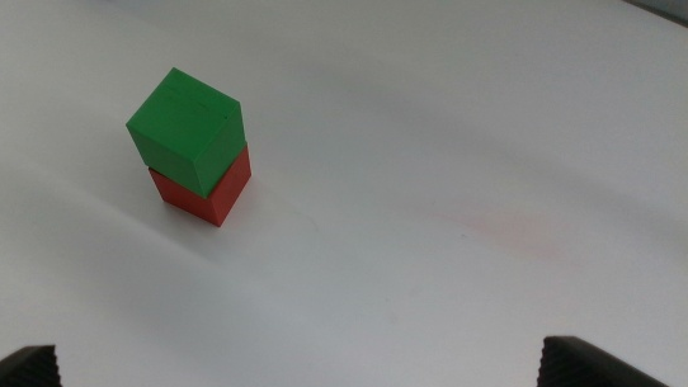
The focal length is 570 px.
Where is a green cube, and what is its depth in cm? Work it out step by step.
Pixel: (184, 126)
Endpoints: (146, 99), (231, 162)
Apparent span = √((231 - 146)² + (162 - 99)²) = 106 px
Real span ≈ 6.8 cm
Distance from the camera = focal length · real span / apparent span = 570 · 6.8 / 106 = 36.6 cm
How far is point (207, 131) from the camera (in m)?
0.337
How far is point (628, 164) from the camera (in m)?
0.441
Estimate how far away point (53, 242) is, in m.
0.425
